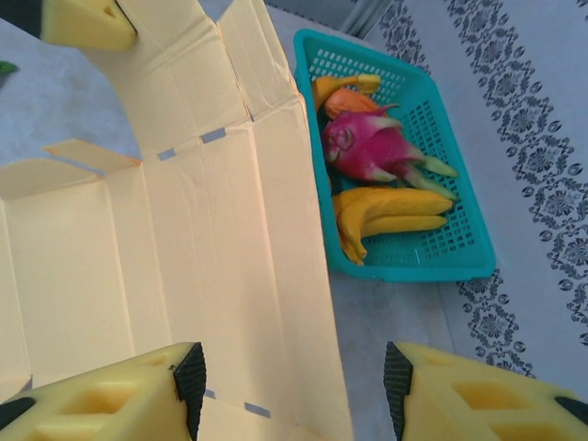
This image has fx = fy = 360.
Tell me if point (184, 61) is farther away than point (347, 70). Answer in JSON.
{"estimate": false}

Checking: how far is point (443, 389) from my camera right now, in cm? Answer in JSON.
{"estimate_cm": 6.6}

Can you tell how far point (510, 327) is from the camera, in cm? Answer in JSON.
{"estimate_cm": 45.8}

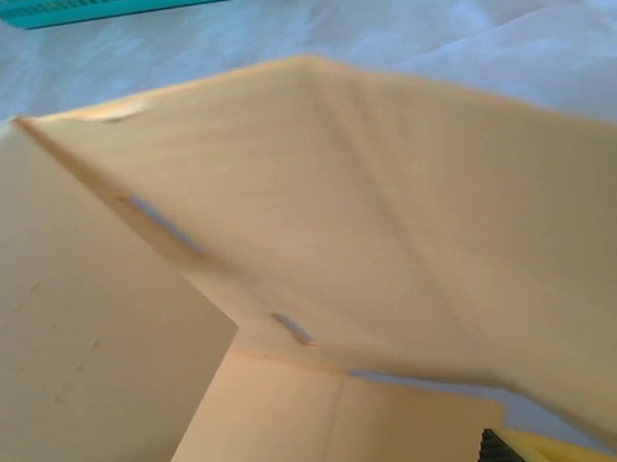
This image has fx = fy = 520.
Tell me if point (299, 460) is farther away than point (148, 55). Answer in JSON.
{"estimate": false}

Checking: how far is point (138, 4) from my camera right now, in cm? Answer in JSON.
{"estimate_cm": 33.5}

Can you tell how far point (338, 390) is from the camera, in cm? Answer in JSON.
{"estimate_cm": 15.2}

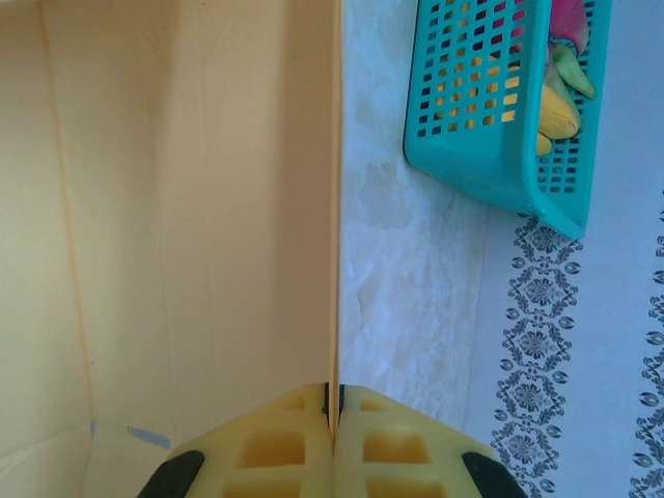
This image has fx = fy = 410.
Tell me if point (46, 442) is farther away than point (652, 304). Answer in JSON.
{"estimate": false}

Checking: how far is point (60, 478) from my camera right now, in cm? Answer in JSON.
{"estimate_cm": 15.7}

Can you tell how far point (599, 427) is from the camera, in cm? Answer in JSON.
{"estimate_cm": 41.3}

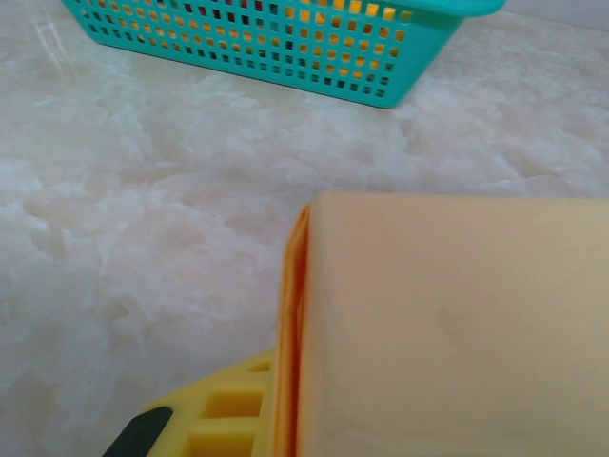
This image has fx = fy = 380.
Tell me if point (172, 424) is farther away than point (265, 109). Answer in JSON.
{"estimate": false}

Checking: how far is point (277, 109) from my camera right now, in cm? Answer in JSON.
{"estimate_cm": 30.2}

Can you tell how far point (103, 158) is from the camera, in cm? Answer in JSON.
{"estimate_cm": 26.0}

